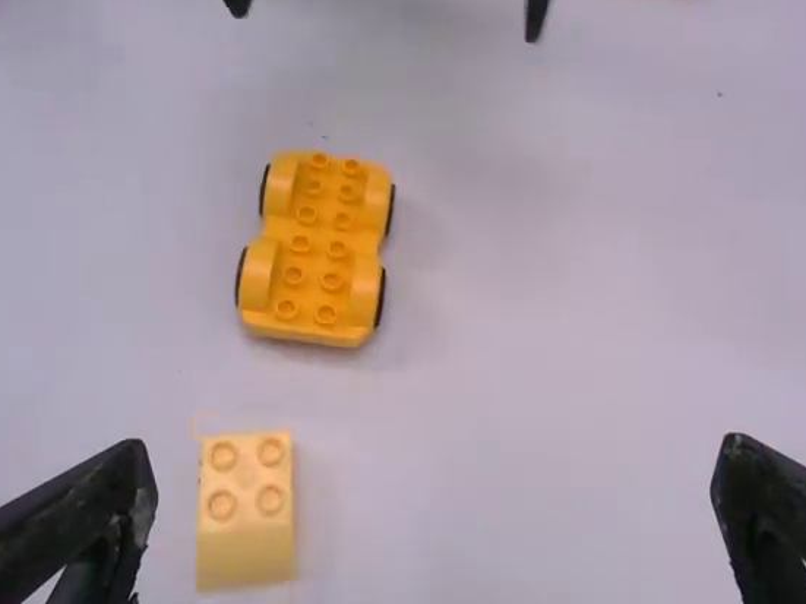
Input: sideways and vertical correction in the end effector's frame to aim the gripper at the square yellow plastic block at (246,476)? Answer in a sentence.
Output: Shift 2.6 in to the left and 3.2 in down.
